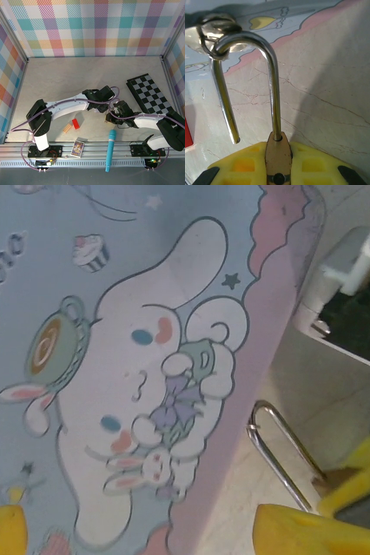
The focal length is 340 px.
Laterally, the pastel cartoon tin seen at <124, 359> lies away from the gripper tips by 0.5 cm to the left.
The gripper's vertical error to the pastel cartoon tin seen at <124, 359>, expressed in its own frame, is 2.8 cm up.
